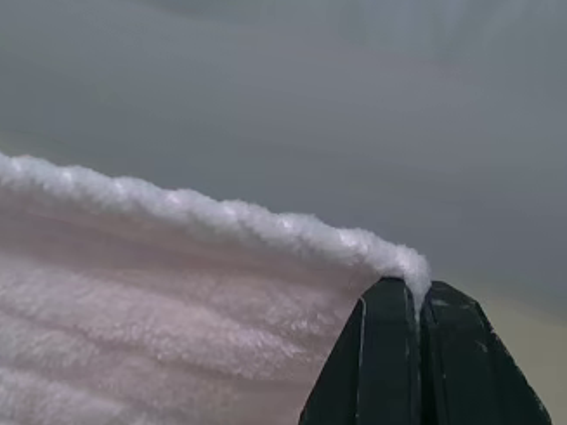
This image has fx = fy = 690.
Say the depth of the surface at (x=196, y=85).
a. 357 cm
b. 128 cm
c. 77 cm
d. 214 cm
b
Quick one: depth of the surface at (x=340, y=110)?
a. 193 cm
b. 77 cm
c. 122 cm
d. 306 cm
c
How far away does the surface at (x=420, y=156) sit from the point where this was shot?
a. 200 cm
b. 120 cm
b
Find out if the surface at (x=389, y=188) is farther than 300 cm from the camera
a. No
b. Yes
a
